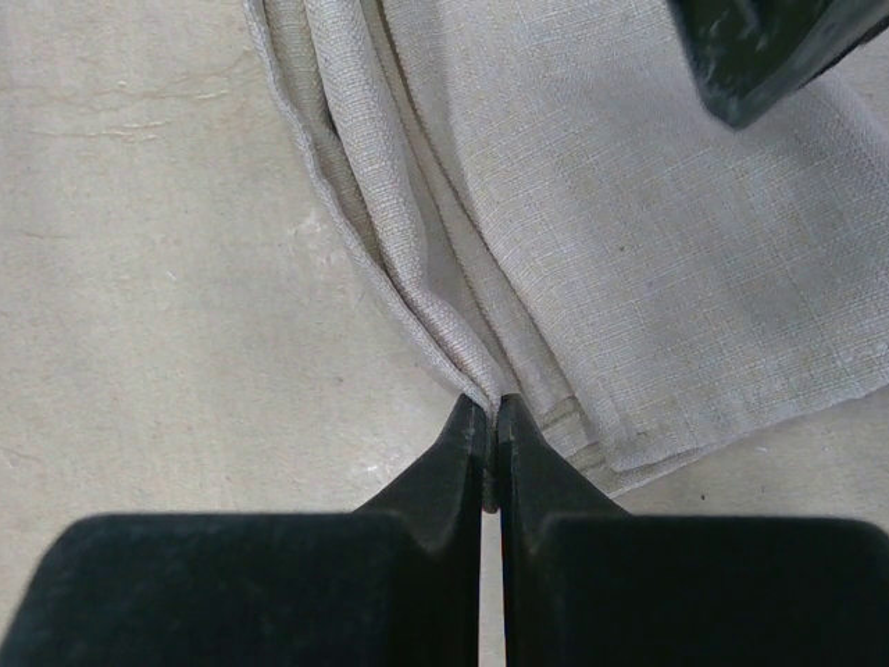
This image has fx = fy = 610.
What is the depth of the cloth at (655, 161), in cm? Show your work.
Real span ≈ 12.9 cm
Edges: (362, 272), (847, 90)
Span in the image = √((847 − 362)² + (272 − 90)²) = 518 px
Distance = focal length × real span / span in the image = 610 × 12.9 / 518 = 15.2 cm
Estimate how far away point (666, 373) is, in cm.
15.7
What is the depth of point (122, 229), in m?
0.188
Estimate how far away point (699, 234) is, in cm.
15.5
